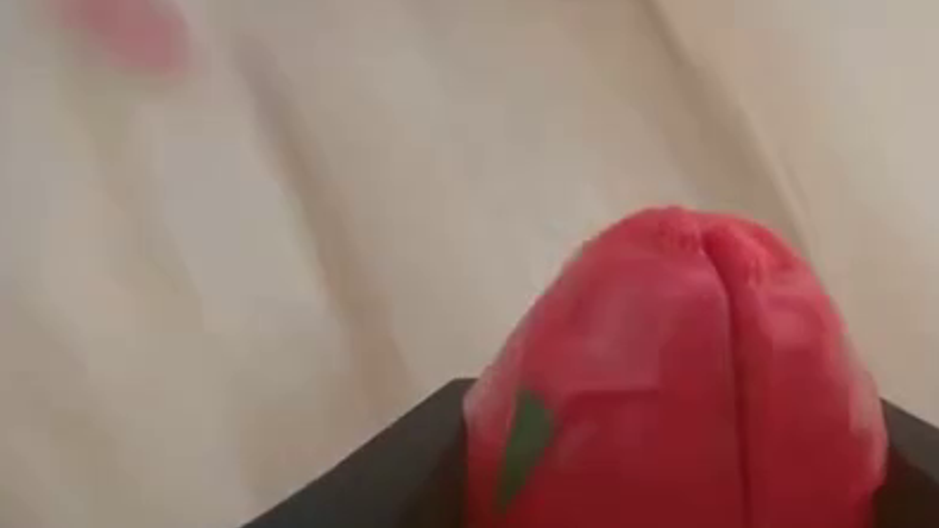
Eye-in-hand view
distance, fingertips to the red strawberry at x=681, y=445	3 centimeters
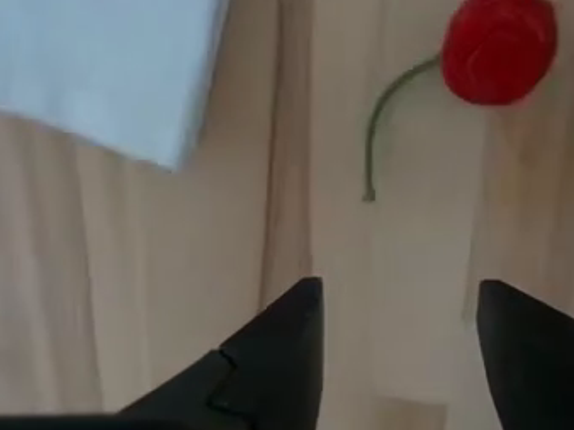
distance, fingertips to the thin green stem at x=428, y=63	6 centimeters
